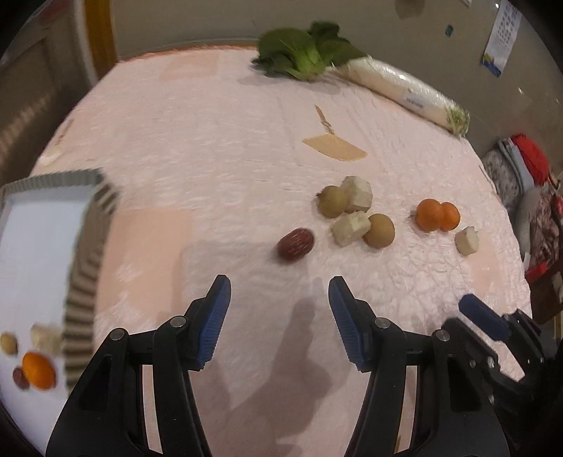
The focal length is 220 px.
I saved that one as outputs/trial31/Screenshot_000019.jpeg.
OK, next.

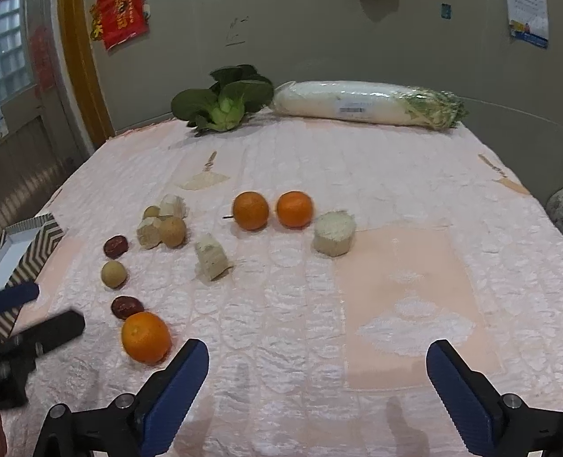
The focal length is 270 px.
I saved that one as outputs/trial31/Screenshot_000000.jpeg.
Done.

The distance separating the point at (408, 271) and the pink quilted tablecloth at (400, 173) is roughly 14.9 cm.
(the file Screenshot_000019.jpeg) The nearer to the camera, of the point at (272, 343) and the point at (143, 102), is the point at (272, 343).
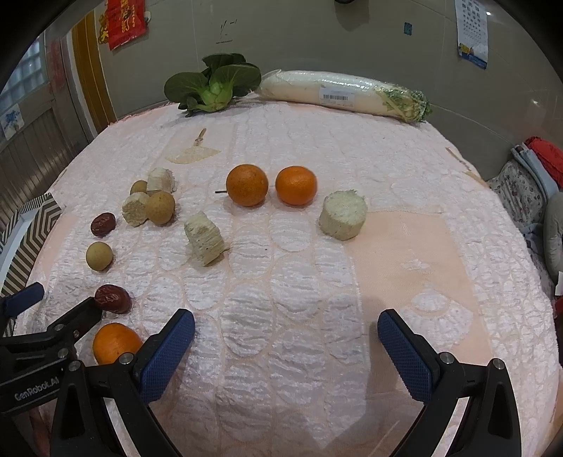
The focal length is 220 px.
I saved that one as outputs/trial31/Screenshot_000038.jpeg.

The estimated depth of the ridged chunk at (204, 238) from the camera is 12.2 cm.
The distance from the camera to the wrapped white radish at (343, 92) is 28.1 cm.
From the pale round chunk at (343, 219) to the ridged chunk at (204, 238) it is 8.8 cm.
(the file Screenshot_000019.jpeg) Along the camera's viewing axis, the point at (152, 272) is 13.2 cm out.
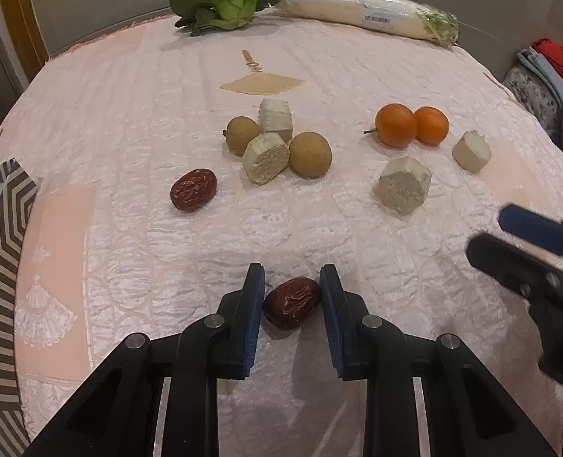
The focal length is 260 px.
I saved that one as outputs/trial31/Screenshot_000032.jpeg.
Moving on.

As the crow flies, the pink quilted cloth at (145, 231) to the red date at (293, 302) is 9.4 cm.
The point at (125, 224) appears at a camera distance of 14.0 cm.
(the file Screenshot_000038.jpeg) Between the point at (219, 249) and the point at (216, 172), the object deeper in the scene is the point at (216, 172).
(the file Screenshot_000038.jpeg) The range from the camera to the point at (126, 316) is 11.4 cm.
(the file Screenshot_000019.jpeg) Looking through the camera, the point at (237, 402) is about 10.4 cm away.
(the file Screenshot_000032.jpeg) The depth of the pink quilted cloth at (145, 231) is 13.9 cm.
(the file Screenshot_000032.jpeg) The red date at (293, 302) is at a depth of 10.8 cm.
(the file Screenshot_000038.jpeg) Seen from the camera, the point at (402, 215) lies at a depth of 16.2 cm.
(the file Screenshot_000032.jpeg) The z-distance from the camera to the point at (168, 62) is 23.9 cm.
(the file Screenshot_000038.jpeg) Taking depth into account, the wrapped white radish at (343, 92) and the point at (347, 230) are 29.2 cm apart.
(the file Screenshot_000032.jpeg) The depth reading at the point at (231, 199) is 15.1 cm.
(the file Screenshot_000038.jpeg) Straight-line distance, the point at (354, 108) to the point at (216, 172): 27.2 cm.
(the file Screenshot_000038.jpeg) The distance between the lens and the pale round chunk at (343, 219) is 13.7 cm.
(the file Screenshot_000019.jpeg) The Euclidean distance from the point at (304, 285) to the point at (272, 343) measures 4.7 cm.
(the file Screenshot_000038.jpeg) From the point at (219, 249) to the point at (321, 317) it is 7.5 cm.
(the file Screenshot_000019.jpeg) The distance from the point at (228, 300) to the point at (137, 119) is 24.6 cm.
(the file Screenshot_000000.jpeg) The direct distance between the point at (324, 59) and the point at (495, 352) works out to 74.0 cm.
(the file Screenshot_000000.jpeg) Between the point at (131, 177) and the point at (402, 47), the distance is 70.8 cm.
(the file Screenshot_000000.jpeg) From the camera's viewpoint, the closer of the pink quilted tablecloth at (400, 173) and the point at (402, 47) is the pink quilted tablecloth at (400, 173).
